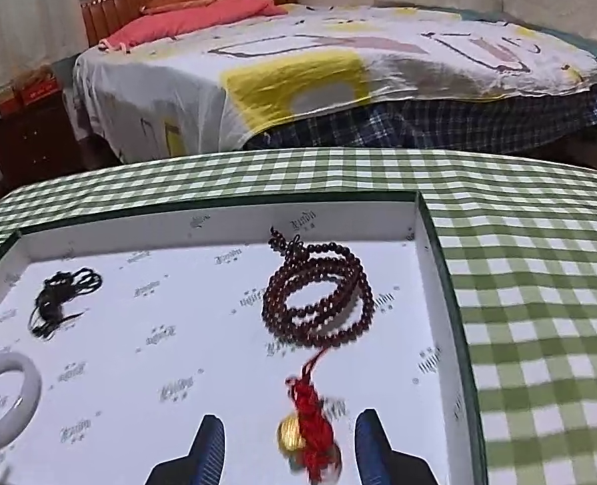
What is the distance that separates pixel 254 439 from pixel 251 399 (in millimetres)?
22

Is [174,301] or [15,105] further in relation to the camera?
[15,105]

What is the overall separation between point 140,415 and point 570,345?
0.233 meters

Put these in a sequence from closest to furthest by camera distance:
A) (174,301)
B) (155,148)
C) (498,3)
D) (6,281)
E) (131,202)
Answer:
(174,301) → (6,281) → (131,202) → (155,148) → (498,3)

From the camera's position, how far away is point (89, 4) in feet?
6.120

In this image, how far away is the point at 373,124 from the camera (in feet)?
1.965

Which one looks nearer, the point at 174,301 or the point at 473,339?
the point at 473,339

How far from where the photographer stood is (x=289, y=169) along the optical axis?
1.409 ft

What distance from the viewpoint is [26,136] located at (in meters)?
1.730

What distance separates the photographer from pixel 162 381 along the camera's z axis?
194mm

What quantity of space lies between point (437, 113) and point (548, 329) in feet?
1.845

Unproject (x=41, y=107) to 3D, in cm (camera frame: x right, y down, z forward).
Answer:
(-127.7, -75.7, 171.5)

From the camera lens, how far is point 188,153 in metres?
0.648

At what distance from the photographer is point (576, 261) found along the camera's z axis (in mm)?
246

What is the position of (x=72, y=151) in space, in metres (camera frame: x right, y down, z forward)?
(-1.182, -0.539, 1.912)

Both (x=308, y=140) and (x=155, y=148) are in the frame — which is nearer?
(x=308, y=140)

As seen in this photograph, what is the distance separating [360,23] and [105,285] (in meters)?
1.109

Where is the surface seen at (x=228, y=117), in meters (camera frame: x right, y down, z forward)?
(-0.084, -0.157, 0.488)

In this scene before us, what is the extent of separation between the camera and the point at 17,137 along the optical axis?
1.702m

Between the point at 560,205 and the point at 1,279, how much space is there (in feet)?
1.610

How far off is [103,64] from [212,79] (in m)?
1.122

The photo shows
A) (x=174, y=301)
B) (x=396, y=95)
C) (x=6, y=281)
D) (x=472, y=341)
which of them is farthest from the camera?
(x=396, y=95)

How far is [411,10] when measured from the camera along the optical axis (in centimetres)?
163.4
